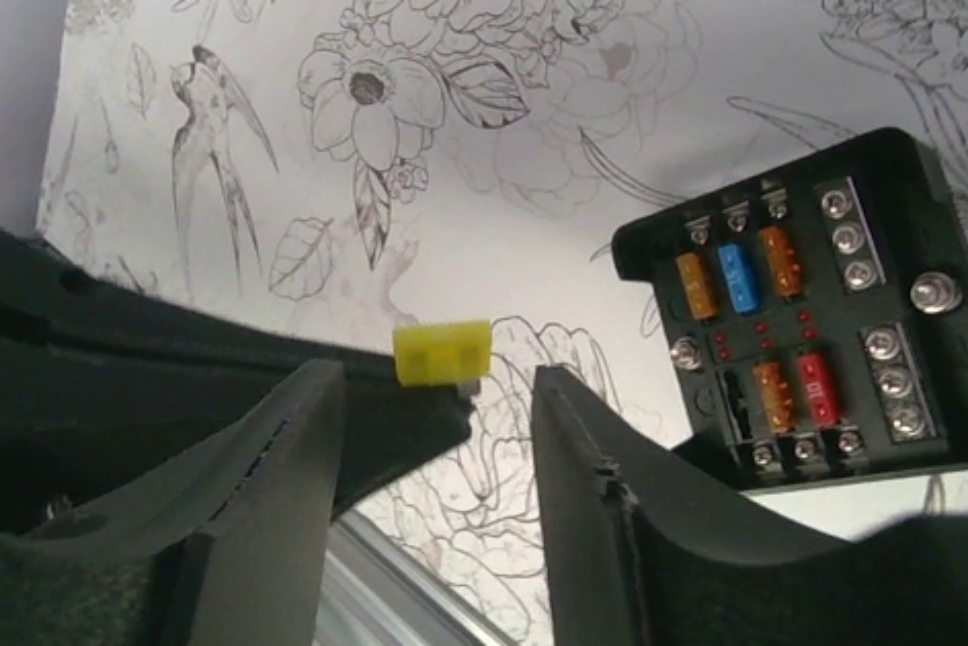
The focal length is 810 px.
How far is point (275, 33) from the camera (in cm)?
41.3
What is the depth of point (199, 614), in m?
0.068
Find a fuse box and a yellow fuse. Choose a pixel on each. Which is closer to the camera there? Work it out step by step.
Fuse box: at (839, 353), depth: about 21.4 cm
Yellow fuse: at (433, 353), depth: about 15.8 cm
Compare the depths: 15.8 < 21.4
Closer to the camera: yellow fuse
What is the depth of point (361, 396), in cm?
15.8
